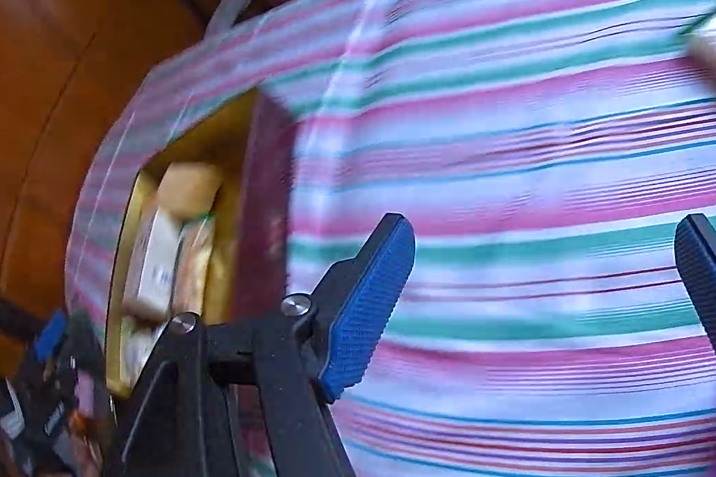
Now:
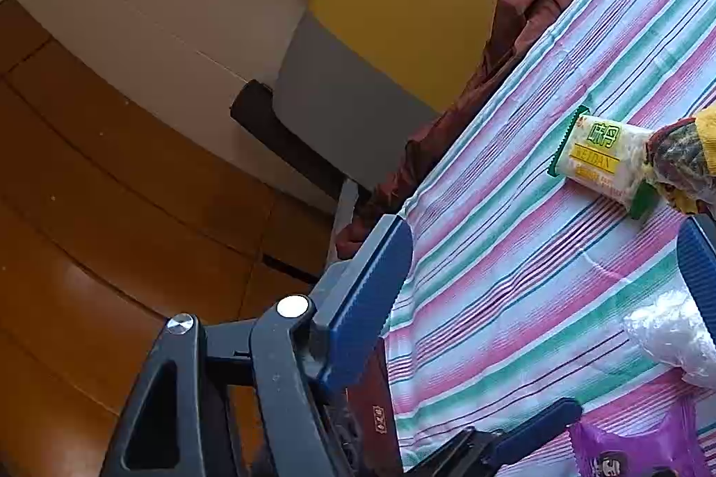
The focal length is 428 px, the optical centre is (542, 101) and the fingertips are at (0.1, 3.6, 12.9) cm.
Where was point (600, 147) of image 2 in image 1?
out of view
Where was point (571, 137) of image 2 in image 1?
out of view
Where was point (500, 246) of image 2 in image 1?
[560, 80]
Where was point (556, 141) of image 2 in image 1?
[674, 9]
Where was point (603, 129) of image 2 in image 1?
out of view
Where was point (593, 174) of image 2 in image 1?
out of view
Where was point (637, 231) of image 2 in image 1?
out of view
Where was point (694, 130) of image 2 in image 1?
out of view
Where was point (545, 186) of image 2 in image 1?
[648, 46]
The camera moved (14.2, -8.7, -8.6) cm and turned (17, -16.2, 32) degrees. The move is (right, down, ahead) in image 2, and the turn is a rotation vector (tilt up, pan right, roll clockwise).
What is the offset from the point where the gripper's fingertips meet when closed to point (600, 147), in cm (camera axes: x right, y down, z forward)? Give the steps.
Same point in image 1: out of view, so can't triangulate
Estimated depth ≈ 29.7 cm
Right of the camera = (x − centre x) × depth / focal length = (600 − 542) × 29.7 / 428 = 4.0 cm
Down from the camera = (y − centre y) × depth / focal length = (147 − 101) × 29.7 / 428 = 3.2 cm
Offset = (right, down, depth) − fingertips = (4.0, 3.2, 29.7) − (0.1, 3.6, 12.9) = (3.9, -0.4, 16.8) cm
Between the fingers? no
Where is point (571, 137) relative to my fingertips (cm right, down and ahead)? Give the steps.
Same point in image 1: out of view, so can't triangulate
Estimated depth ≈ 33.5 cm
Right of the camera = (x − centre x) × depth / focal length = (571 − 542) × 33.5 / 428 = 2.3 cm
Down from the camera = (y − centre y) × depth / focal length = (137 − 101) × 33.5 / 428 = 2.8 cm
Offset = (right, down, depth) − fingertips = (2.3, 2.8, 33.5) − (0.1, 3.6, 12.9) = (2.2, -0.8, 20.6) cm
Between the fingers? no
